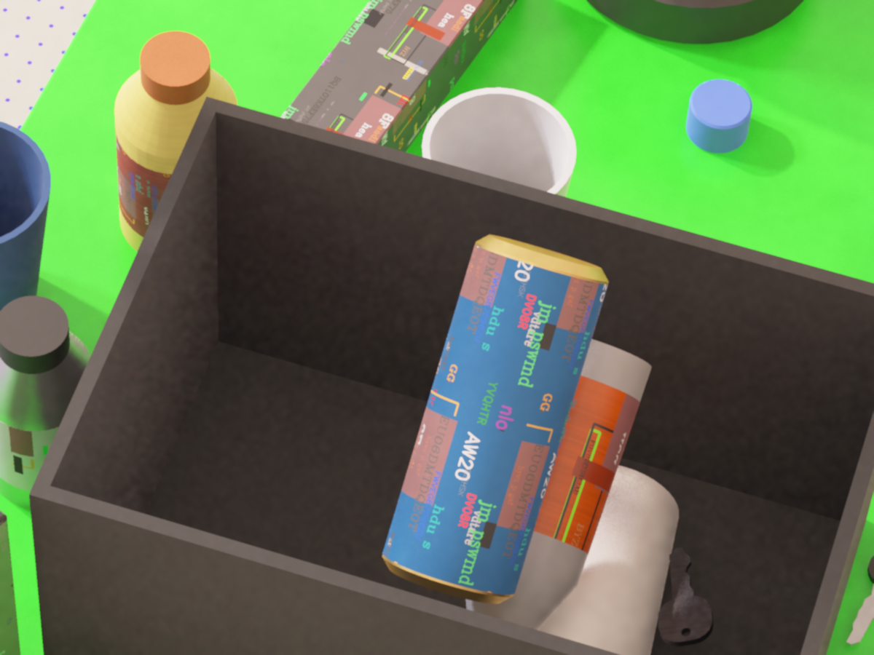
Question: Straight-line distance, the spot at pixel x=230, y=275 to the key at x=684, y=607, in feet?
Answer: approx 0.8 feet

Question: Let me check the distance from the cylinder at x=719, y=116 to the can at x=494, y=420. Give it in feet.
Answer: approx 1.1 feet

Question: Is the can at x=494, y=420 in excess of 2.1 feet from the lens? (yes/no)
Answer: Yes

Question: How far off is the cylinder at x=719, y=116 from whoever took this picture, in feet?
Answer: 5.7 feet from the camera.

Question: what is distance of the bottle at x=33, y=388 to the camera
Give it in feet.
Answer: Maybe 5.1 feet.

